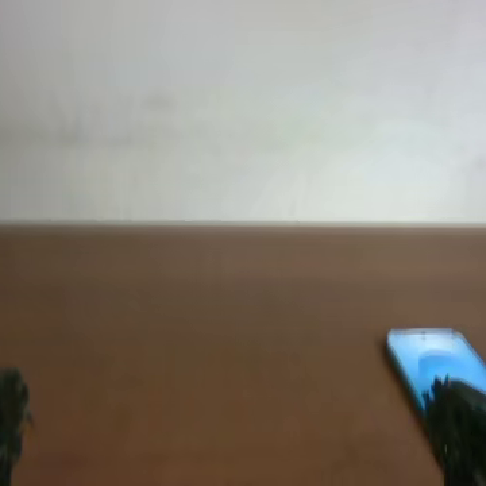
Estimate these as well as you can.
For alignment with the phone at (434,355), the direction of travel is right.
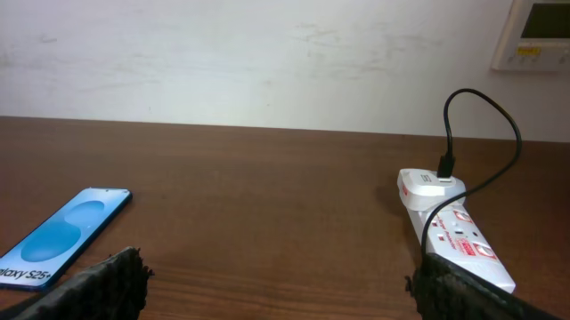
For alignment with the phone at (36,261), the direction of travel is left.
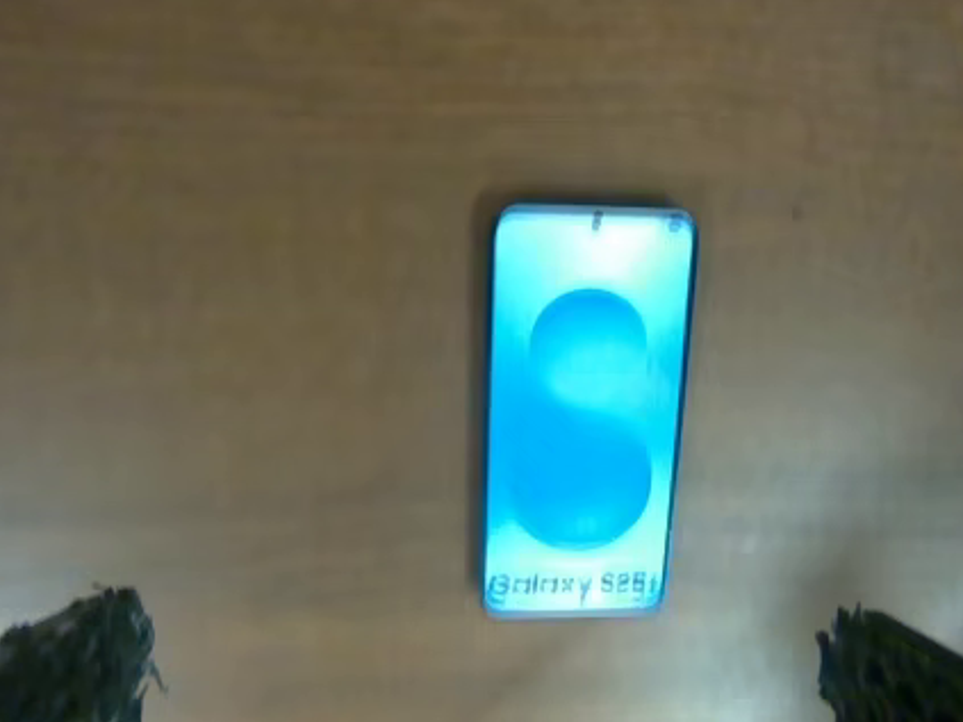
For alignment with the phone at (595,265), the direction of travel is right.
